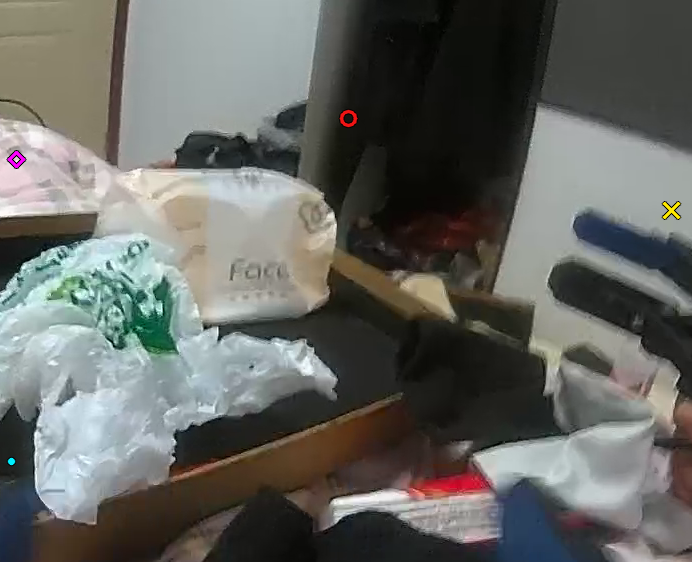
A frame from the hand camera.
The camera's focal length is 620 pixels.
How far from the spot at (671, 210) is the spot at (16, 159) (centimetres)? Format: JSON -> {"estimate_cm": 104.1}
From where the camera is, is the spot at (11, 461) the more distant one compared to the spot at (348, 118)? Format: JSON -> {"estimate": false}
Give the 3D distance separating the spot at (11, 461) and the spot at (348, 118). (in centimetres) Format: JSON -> {"estimate_cm": 138.3}
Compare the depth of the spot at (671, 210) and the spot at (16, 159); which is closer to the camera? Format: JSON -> {"estimate": "spot at (16, 159)"}
